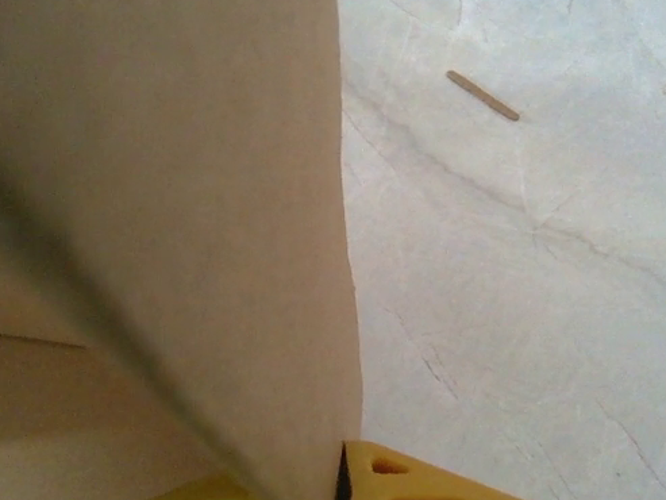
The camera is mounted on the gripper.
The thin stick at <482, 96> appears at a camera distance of 9 in.
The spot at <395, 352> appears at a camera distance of 7 in.
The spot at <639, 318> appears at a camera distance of 7 in.
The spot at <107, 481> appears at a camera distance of 6 in.
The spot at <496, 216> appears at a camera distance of 8 in.
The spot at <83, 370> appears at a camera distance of 6 in.
